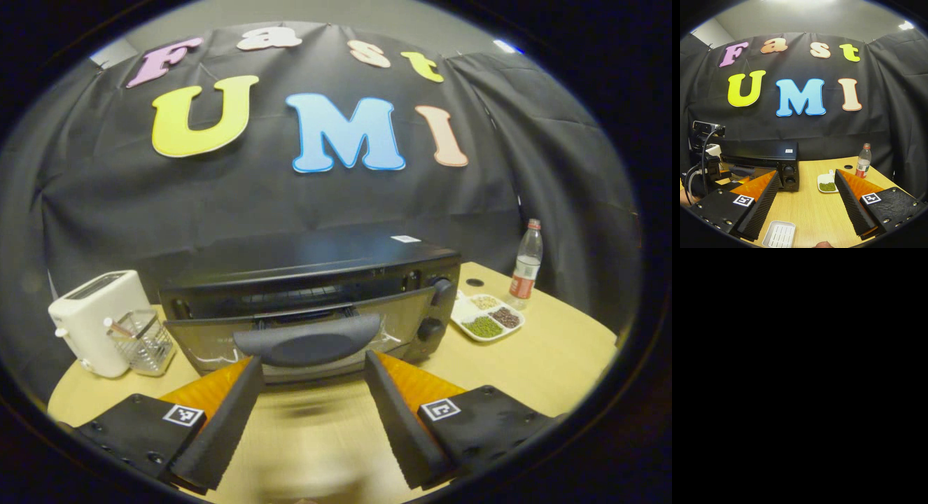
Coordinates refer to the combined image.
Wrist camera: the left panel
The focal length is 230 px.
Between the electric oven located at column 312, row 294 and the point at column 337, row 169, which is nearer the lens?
The electric oven located at column 312, row 294
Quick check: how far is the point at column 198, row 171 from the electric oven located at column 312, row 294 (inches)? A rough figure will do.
20 inches
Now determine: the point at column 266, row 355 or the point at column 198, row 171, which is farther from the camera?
The point at column 198, row 171
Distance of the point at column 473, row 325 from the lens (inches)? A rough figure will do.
14 inches
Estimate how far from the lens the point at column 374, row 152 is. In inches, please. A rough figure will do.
24 inches
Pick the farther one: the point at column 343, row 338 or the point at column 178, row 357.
The point at column 178, row 357
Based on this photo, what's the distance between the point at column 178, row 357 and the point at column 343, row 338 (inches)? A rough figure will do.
15 inches
